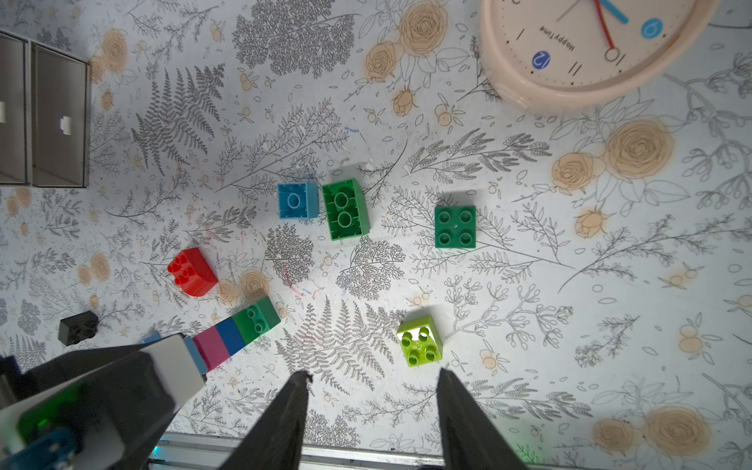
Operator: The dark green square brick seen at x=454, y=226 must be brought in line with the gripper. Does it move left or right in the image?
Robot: left
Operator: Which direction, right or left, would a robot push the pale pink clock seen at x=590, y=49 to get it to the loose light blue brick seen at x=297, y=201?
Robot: left
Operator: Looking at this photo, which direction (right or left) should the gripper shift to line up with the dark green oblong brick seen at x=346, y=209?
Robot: left
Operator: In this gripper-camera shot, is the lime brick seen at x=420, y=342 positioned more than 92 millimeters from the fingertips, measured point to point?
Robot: Yep.
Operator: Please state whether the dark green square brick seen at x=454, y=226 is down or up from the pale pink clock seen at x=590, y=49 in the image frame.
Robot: down
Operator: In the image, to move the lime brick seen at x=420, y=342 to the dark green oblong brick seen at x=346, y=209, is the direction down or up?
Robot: up
